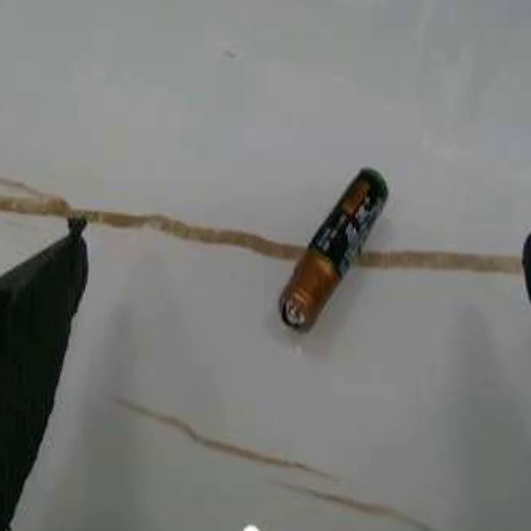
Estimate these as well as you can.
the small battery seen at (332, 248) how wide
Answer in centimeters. The estimated width of the small battery seen at (332, 248) is 1.1 centimetres.
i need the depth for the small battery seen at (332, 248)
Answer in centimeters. The small battery seen at (332, 248) is at a depth of 13.0 centimetres.
